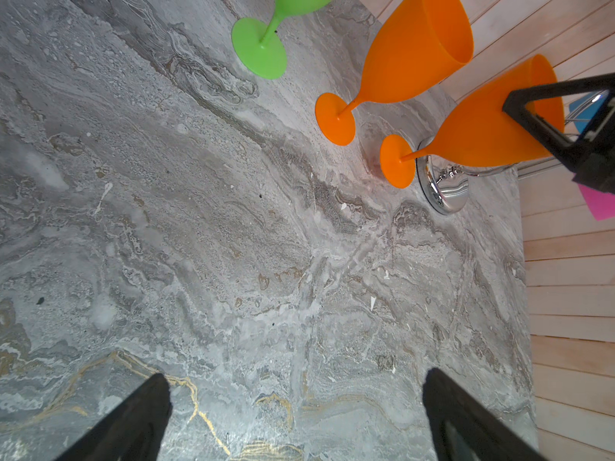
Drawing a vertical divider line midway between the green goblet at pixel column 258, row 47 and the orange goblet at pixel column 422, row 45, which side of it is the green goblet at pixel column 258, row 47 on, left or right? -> Left
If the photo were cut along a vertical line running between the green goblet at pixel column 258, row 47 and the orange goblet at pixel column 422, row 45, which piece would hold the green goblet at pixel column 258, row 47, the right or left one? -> Left
